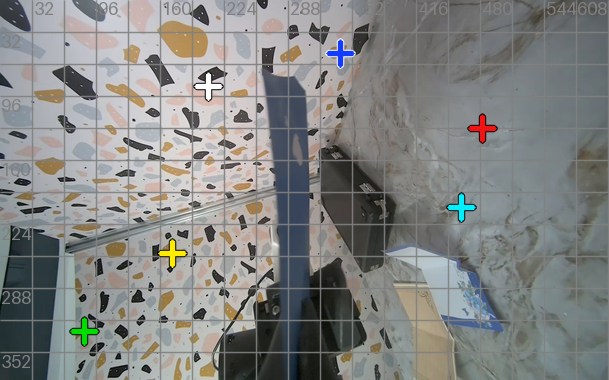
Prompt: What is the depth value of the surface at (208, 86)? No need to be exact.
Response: 405 millimetres

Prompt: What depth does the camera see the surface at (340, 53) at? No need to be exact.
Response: 442 millimetres

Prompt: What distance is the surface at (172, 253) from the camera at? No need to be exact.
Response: 775 millimetres

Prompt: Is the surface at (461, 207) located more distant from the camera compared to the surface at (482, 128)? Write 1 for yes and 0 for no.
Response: 1

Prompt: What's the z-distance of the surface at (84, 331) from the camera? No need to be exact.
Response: 680 millimetres

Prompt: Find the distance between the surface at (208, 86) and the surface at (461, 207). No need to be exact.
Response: 463 millimetres

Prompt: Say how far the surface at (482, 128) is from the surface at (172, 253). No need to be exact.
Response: 904 millimetres

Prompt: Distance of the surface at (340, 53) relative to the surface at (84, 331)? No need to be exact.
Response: 1060 millimetres

